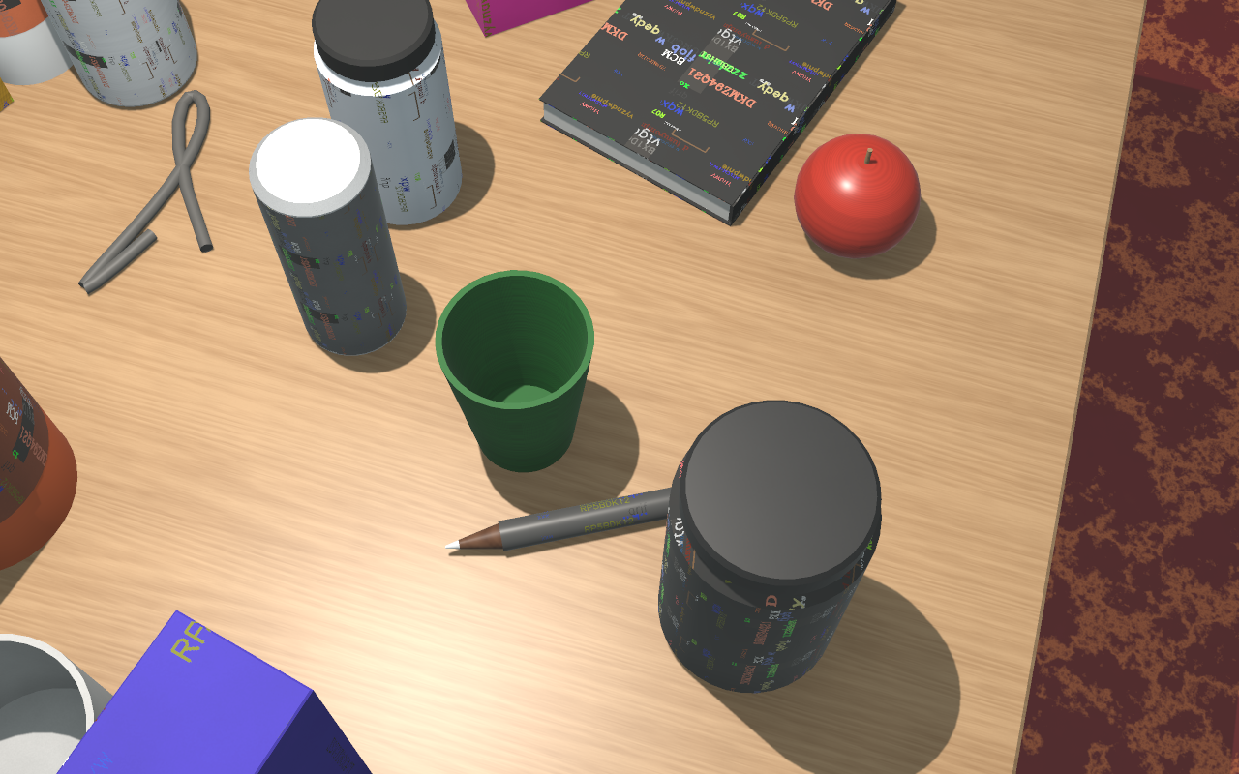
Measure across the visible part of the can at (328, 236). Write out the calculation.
Actual size ≈ 5.1 cm
Edge pixels: (278, 256), (384, 216)
Apparent size = √((384 - 278)² + (256 - 216)²) = 113 px
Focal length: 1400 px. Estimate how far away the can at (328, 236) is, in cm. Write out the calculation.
Depth = focal length · actual size / apparent size = 1400 · 5.1 / 113 = 63.2 cm
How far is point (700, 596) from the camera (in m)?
0.55
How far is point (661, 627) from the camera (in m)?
0.64
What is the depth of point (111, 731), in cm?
48.2
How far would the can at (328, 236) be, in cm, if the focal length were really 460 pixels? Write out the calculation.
Depth = focal length · actual size / apparent size = 460 · 5.1 / 113 = 20.8 cm
